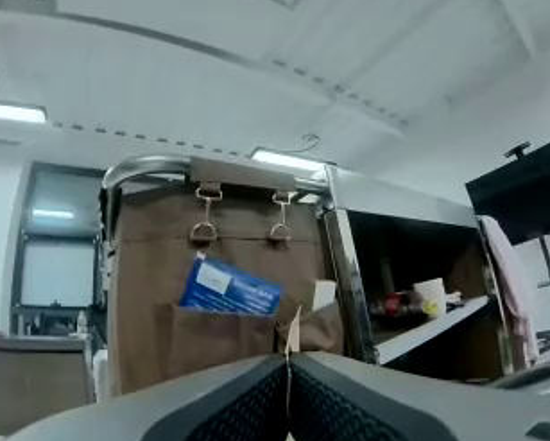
- The spot at pixel (441,31) is how far from the camera? Round it. Write numbers in words.
- one hundred ninety-eight centimetres
- The spot at pixel (140,156) is how far from the camera? Round it. Write numbers in words.
- thirty centimetres
- The spot at pixel (371,92) is how far from the camera? Round it. Write numbers in words.
- two hundred eighty-two centimetres
- The spot at pixel (531,83) is how far from the camera? Round it. Write numbers in words.
- two hundred twelve centimetres
- The spot at pixel (343,94) is how far from the camera? Round it. Write numbers in words.
- two hundred eighty-two centimetres
